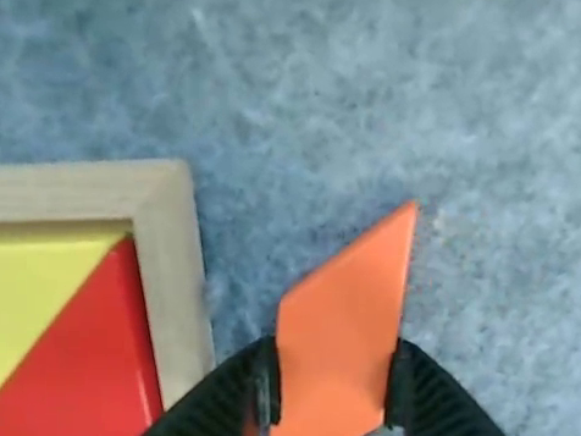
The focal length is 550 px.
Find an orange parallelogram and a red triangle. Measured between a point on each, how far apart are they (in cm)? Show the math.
Orange parallelogram: pixel (337, 321), depth ≈ 11.2 cm
Red triangle: pixel (79, 398), depth ≈ 11.6 cm
Difference in the image plane ≈ 5.7 cm
Depth difference = 11.6 - 11.2 = 0.4 cm
Straight-line distance = sqrt(difference in the image plane^2 + depth difference^2) = sqrt(5.7^2 + 0.4^2) = 5.7 cm
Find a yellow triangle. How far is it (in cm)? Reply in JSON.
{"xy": [15, 274], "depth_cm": 10.7}
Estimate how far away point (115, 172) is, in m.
0.101
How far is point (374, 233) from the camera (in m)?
0.107
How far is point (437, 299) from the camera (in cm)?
11.8
